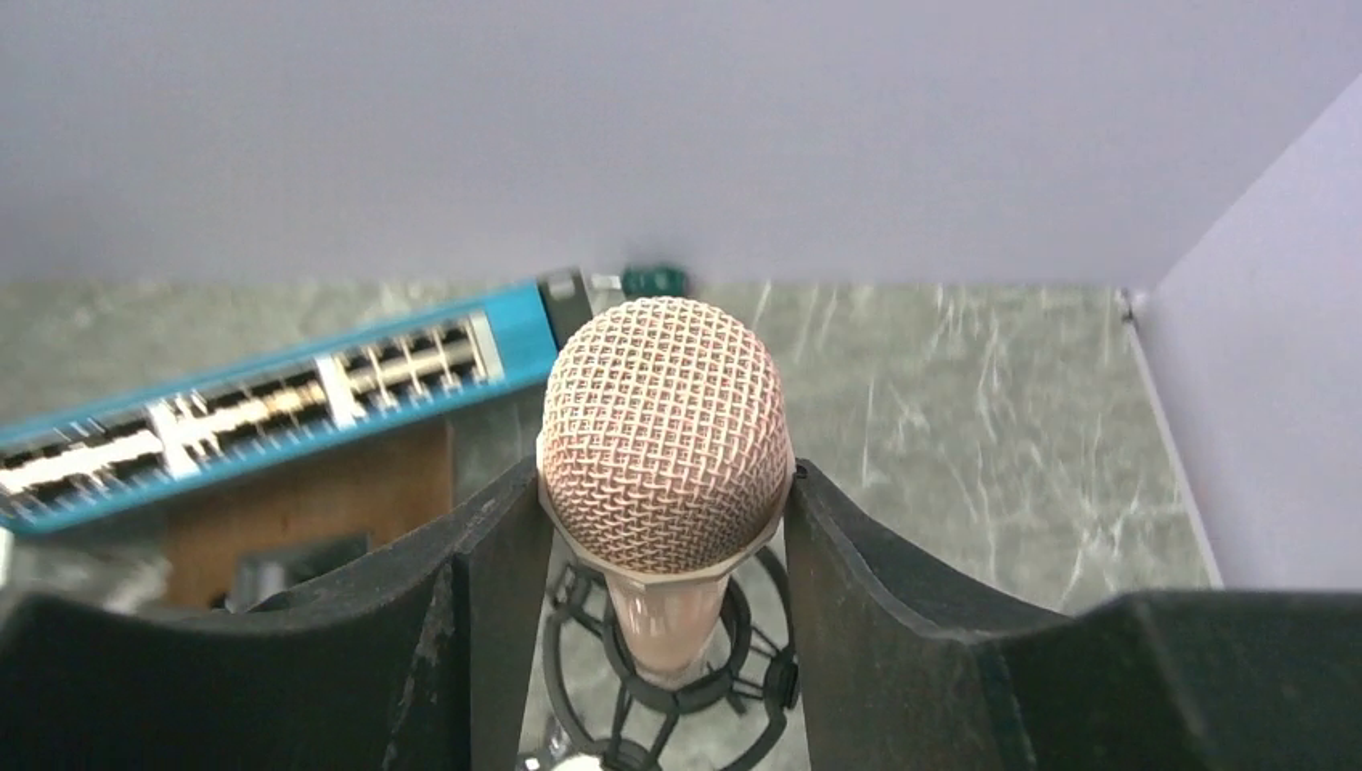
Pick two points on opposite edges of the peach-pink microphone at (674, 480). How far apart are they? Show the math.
True size: about 4.7 cm
Edge pixels: (567, 542), (784, 417)
Apparent size = sqrt((784 - 567)^2 + (542 - 417)^2) = 250 px
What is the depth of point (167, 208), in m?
0.585
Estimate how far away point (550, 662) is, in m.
0.251
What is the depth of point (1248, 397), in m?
0.542
